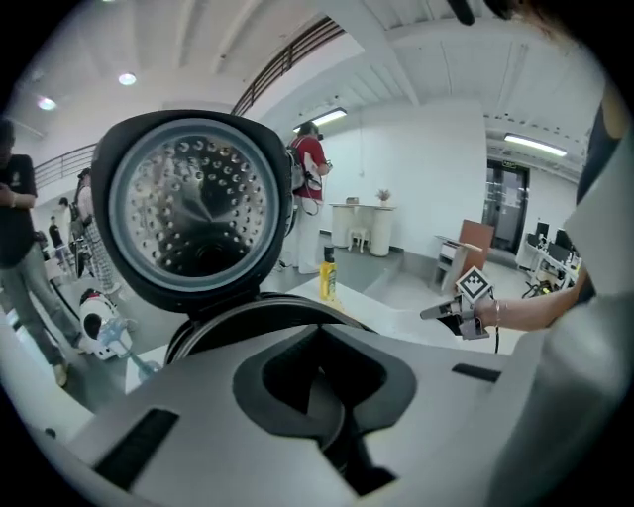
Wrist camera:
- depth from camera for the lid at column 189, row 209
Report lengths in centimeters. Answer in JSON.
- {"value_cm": 14.9}
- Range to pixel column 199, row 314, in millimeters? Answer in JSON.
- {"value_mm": 183}
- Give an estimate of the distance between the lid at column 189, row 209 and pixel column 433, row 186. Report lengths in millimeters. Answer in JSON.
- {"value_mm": 2527}
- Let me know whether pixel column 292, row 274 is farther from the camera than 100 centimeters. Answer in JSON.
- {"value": true}
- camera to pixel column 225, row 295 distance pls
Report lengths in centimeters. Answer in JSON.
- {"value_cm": 21.1}
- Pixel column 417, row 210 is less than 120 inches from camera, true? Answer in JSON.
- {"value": true}
